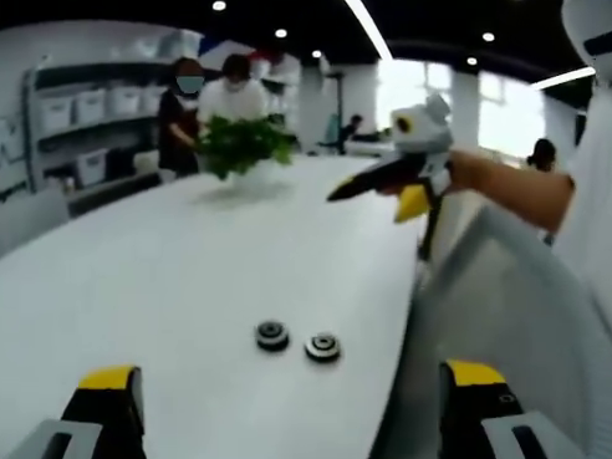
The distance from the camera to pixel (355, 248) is 57 centimeters.
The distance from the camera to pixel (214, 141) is 84 centimeters.
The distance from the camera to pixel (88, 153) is 166 centimeters.
